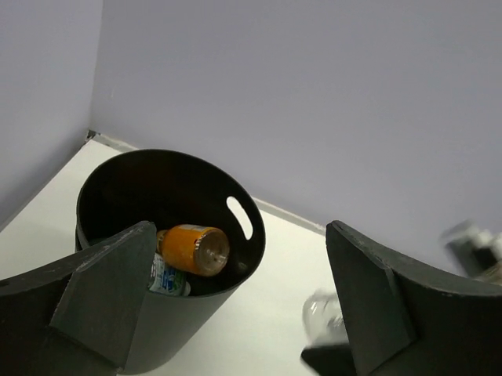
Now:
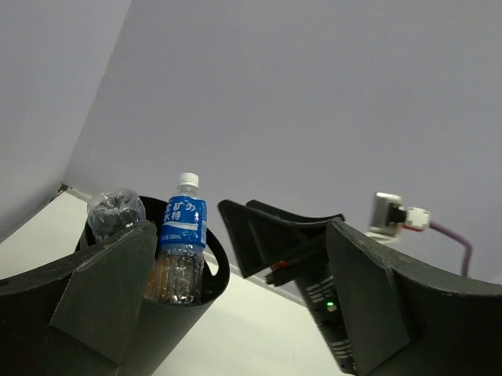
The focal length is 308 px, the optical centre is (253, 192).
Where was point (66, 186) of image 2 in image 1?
[93, 132]
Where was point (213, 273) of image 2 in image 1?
[247, 237]
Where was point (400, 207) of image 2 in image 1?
moved
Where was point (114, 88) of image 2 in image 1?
[122, 12]
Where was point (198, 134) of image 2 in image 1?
[227, 62]
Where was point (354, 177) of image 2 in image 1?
[426, 105]
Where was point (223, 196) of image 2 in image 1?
[261, 135]
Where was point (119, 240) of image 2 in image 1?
on the gripper
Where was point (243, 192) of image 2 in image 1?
[285, 130]
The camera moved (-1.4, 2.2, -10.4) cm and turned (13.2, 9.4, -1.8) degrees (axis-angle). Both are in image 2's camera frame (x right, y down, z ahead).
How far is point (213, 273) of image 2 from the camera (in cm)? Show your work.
In image 1: (247, 237)
Lens distortion: small
With the camera's turn undone = (247, 237) rotated by (-13.2, -9.4, 1.8) degrees = (191, 314)
Parallax in y = 314 − 273 = 41 px
Pixels from centre = 314 − 192 = 122 px
Depth = (focal length × move down − pixels from centre × move ahead) ÷ parallax = (308 × 2.2 − 122 × (-10.4)) ÷ 41 = (677.6 − (-1268.8)) ÷ 41 = 1946.4 ÷ 41 = 47.5 cm
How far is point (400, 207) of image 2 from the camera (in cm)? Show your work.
In image 1: it moved, so can't triangulate
Estimated depth ≈ 28.3 cm
